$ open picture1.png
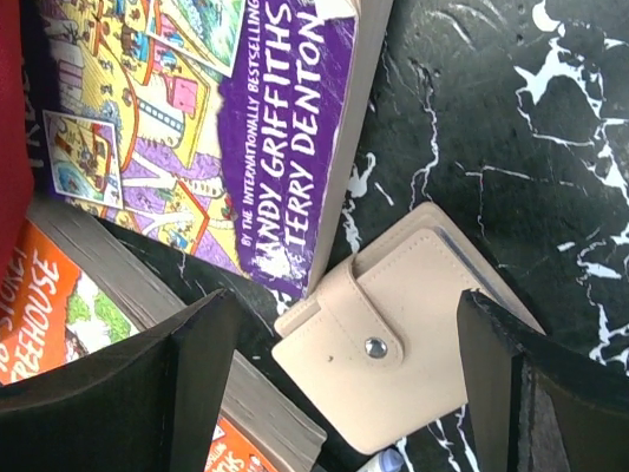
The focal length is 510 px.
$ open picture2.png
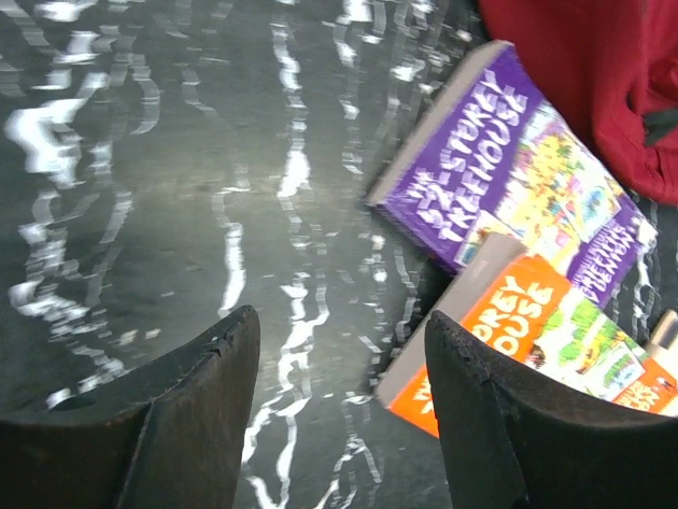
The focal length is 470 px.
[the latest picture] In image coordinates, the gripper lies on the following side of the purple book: left.
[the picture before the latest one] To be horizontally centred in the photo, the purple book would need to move right.
